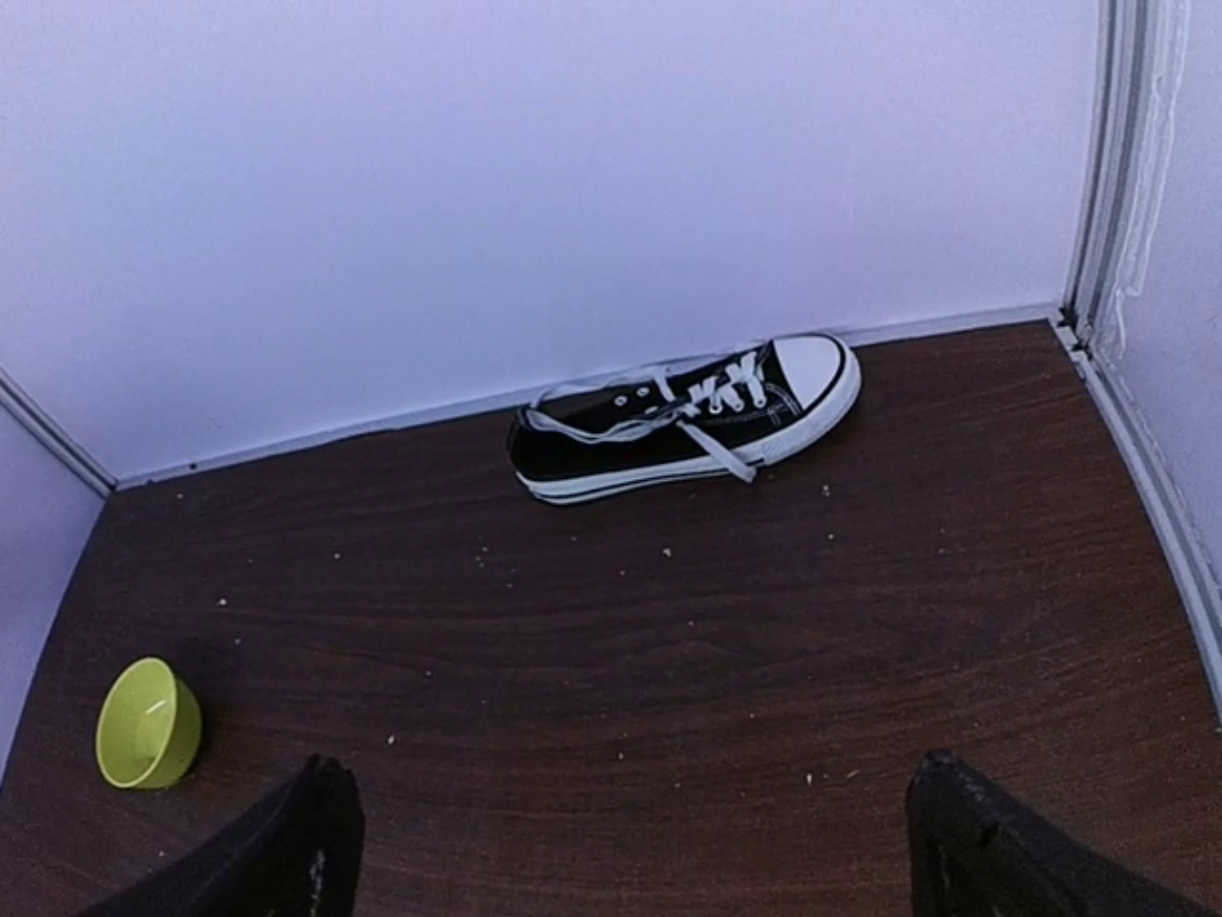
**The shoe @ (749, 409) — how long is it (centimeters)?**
24.9 cm

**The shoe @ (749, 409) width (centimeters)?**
7.6 cm

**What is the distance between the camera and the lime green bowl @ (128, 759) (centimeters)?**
38.9 cm

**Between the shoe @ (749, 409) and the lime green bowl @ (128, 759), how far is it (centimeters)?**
57.3 cm

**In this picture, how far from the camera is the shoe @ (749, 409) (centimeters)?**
42.9 cm

